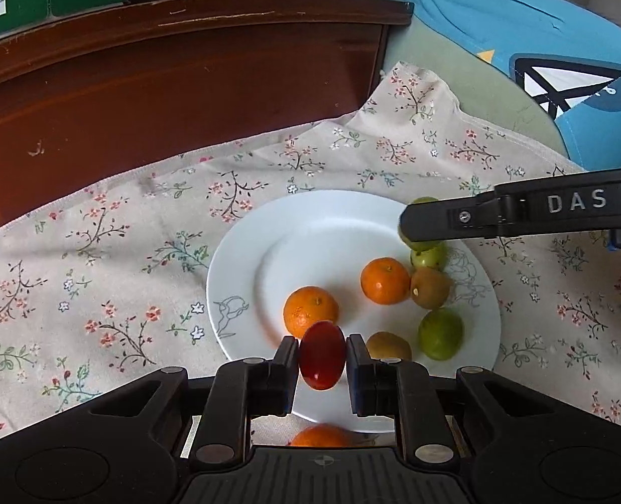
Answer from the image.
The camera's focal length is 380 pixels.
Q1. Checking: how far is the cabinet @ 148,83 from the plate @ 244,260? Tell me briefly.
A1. approx 16.7 centimetres

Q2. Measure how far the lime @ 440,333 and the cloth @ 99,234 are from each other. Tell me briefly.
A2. Around 26.2 centimetres.

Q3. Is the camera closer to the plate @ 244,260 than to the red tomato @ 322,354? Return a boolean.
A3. false

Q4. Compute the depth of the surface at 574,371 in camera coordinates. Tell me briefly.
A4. Maybe 21.8 centimetres.

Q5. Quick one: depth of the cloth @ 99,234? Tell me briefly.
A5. Approximately 26.8 centimetres.

